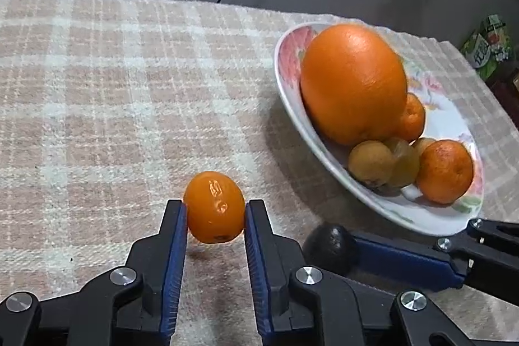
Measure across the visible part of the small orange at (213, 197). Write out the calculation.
Physical size ~ 2.8 cm
Opposite edges: (209, 171), (221, 243)
Size in pixels = sqrt((221 - 209)**2 + (243 - 171)**2) = 73 px
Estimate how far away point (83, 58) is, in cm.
19.6
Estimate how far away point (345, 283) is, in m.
0.075
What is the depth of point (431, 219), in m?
0.162
